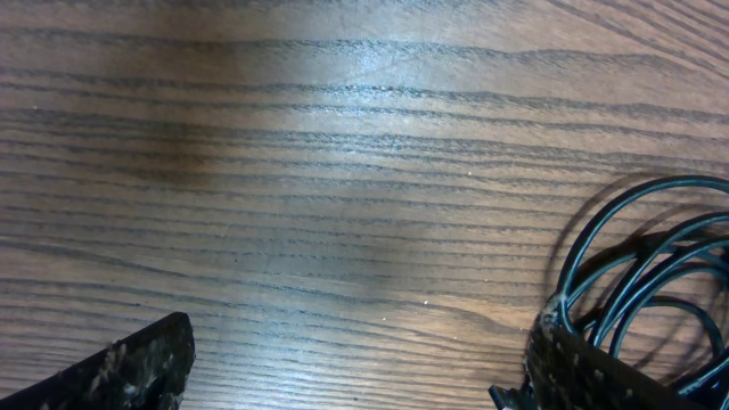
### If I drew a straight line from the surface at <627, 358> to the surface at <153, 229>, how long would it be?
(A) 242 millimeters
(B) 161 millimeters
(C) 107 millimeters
(A)

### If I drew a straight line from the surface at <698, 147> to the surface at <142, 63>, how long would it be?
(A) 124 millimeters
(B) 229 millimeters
(B)

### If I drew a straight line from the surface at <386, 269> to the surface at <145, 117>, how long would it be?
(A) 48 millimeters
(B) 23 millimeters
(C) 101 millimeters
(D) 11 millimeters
(C)

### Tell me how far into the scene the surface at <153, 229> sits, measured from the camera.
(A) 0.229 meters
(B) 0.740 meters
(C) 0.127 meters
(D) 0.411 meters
(C)

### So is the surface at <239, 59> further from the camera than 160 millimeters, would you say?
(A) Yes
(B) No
(B)

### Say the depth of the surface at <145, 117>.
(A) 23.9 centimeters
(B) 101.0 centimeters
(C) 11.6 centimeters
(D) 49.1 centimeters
(C)

